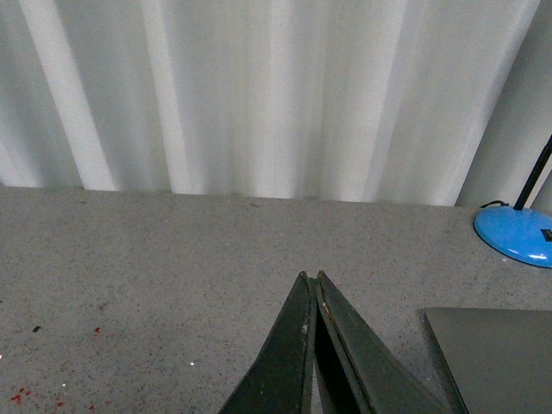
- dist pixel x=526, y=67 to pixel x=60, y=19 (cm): 65
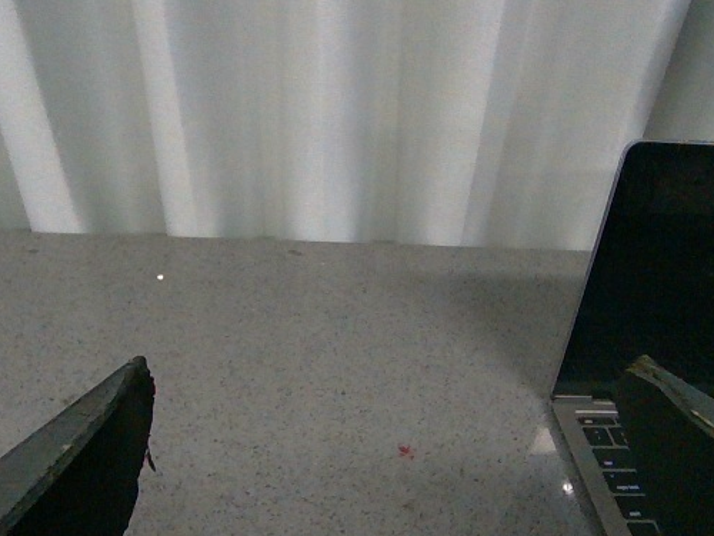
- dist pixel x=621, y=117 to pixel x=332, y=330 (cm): 36
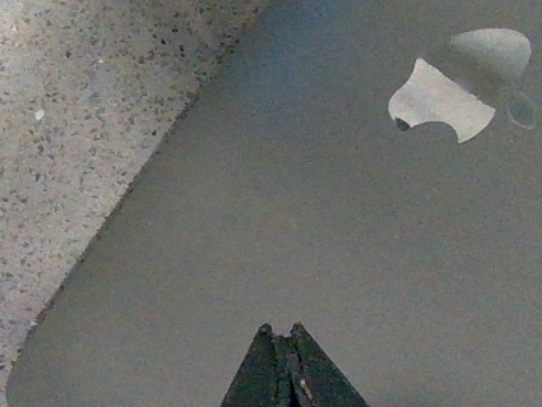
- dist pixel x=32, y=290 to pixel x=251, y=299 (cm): 9
